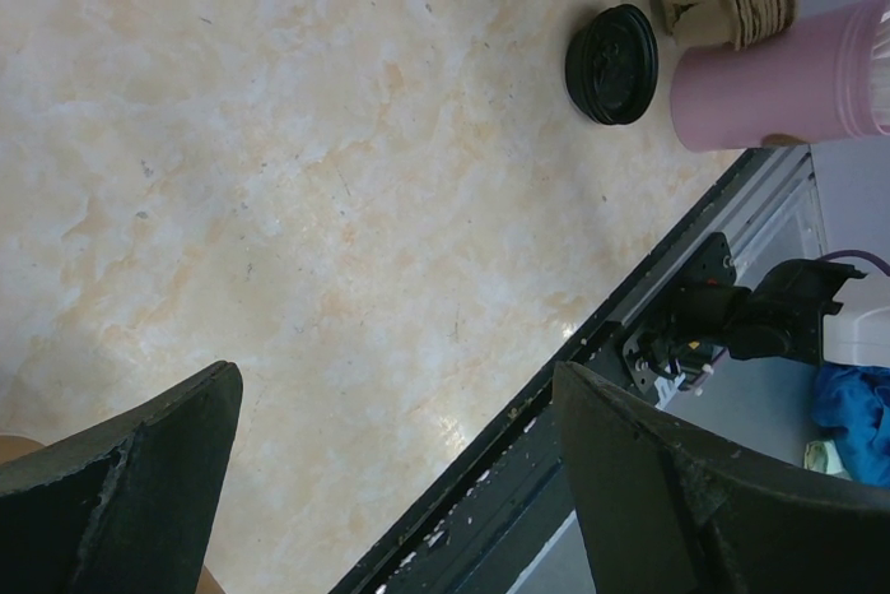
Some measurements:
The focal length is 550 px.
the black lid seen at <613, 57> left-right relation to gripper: right
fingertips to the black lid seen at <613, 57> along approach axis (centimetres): 37.1
